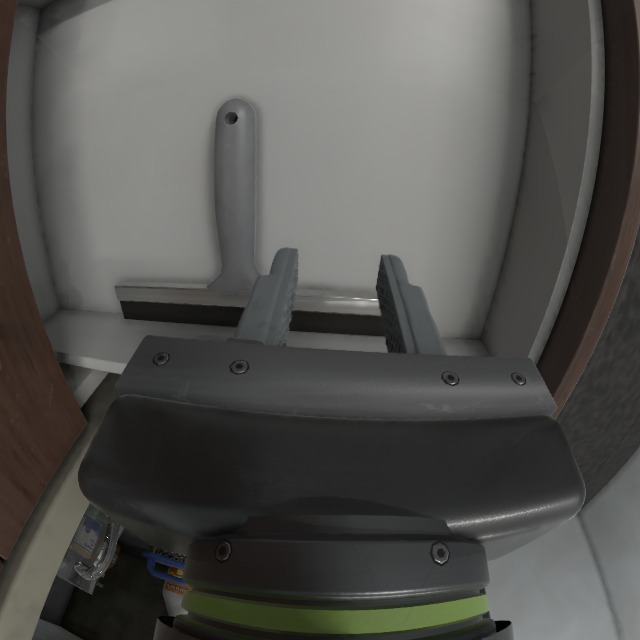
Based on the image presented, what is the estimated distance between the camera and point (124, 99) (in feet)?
0.593

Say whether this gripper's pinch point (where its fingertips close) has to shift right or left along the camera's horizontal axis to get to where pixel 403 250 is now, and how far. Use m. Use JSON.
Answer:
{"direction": "right", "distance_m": 0.055}

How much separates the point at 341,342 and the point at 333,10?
0.260 meters

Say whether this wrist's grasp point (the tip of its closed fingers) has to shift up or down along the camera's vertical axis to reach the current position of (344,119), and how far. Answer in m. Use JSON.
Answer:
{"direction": "up", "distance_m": 0.113}

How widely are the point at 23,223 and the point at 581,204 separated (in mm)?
453

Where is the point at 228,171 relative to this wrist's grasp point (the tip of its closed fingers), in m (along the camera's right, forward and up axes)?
(-0.070, 0.030, 0.072)

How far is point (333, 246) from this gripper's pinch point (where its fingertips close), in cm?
8.4

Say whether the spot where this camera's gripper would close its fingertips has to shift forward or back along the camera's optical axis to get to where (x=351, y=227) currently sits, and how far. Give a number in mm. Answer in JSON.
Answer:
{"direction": "forward", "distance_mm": 71}

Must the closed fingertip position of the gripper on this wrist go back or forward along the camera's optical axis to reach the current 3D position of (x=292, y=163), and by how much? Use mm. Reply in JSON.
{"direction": "forward", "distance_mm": 49}

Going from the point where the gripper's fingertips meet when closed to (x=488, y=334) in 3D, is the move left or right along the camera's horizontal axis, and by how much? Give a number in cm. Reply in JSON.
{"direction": "right", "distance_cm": 14.1}

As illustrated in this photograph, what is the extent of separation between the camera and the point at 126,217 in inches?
9.13

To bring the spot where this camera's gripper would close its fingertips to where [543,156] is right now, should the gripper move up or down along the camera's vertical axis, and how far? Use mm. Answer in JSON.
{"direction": "up", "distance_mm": 89}

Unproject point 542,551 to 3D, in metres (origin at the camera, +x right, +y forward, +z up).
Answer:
(1.286, 1.185, -1.338)

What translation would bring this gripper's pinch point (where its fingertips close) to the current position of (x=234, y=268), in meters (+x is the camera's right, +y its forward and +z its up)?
(-0.073, 0.071, 0.012)

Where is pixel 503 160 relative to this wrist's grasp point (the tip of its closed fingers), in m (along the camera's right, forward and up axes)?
(0.131, 0.034, 0.095)

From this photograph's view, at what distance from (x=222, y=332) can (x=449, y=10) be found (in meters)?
0.319

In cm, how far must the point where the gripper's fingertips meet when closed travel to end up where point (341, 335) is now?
11.6

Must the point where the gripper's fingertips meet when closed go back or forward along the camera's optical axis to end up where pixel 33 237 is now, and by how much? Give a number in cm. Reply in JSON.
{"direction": "forward", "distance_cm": 6.4}

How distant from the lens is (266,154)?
207 millimetres

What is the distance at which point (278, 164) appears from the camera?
211 mm
